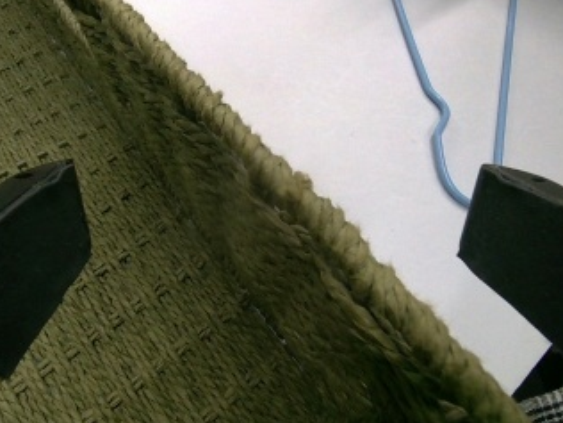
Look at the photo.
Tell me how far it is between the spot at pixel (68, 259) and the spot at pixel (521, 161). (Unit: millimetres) Approximately 254 mm
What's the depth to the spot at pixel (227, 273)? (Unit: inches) Approximately 7.0 in
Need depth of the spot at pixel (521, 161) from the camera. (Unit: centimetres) Approximately 24.3 cm
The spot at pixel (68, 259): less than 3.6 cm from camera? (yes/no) No
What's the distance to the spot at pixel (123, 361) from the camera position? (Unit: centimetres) Approximately 15.5 cm
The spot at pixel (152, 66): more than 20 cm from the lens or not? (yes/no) No
